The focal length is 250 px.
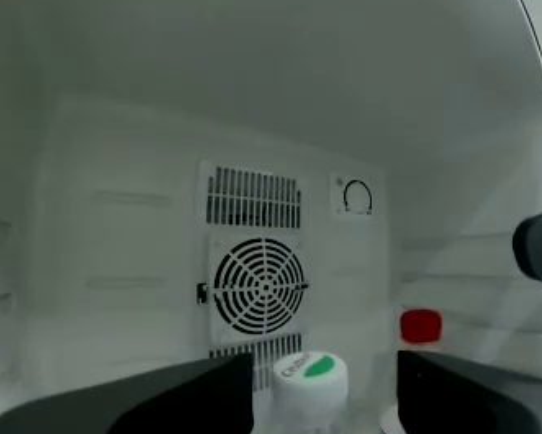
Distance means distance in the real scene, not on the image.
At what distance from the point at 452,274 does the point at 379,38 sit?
22.7 centimetres

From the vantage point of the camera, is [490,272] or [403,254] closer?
[490,272]

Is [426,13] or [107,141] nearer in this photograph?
[426,13]

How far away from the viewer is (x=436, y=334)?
0.143 m

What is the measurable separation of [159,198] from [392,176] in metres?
0.257

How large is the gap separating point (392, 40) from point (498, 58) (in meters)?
0.072

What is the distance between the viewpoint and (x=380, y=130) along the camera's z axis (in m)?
0.199

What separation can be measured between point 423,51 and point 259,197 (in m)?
0.166

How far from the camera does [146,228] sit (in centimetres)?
17.8

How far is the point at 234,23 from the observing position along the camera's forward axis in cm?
10.9

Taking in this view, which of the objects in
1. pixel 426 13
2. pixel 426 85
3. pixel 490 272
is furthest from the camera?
pixel 490 272

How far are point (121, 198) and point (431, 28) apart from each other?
0.218m

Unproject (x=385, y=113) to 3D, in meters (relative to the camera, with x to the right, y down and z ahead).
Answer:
(0.087, -0.084, 0.174)

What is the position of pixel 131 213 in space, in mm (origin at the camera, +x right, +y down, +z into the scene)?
(-100, -3, 175)

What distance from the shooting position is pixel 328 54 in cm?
12.5

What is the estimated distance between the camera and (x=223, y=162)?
21.1 centimetres

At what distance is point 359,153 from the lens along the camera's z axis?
249mm

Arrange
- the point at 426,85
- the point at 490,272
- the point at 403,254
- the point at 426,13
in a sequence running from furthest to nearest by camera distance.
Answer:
the point at 403,254 > the point at 490,272 > the point at 426,85 > the point at 426,13

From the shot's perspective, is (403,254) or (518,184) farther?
(403,254)

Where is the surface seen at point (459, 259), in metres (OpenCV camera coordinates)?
(0.189, 0.042, 0.201)

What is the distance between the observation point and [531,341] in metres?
0.126

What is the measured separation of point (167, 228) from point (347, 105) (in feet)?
0.528

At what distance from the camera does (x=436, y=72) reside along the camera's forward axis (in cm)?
12.2
